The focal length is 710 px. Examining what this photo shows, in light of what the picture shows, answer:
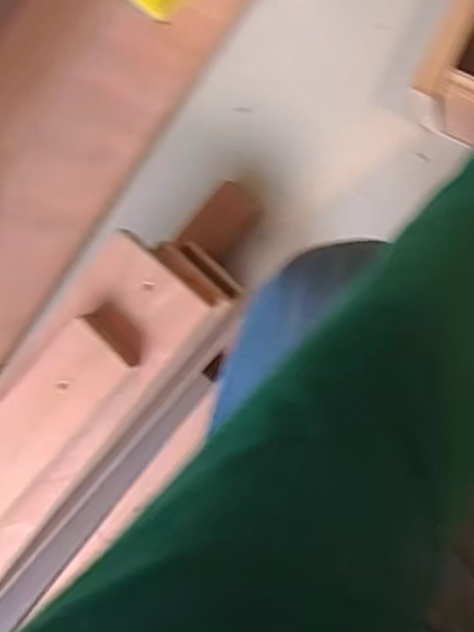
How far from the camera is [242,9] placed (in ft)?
2.078

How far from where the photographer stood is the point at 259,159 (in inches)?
25.73

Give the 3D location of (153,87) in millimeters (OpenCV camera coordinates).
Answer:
(-73, -214, 655)

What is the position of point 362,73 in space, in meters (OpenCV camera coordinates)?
(0.114, -0.221, 0.611)

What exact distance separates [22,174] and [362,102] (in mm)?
317

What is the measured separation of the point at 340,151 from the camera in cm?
62.8

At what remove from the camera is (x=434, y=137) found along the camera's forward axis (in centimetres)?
58.6

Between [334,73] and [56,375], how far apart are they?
1.144 ft

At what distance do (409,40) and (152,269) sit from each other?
0.982 feet

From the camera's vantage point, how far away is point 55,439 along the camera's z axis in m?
0.594

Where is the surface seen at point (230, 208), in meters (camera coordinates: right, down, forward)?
(-0.003, -0.100, 0.641)

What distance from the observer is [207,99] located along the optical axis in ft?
2.154

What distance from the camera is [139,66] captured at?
2.131 ft

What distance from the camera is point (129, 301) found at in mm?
586

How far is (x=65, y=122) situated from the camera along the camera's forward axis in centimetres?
66.3
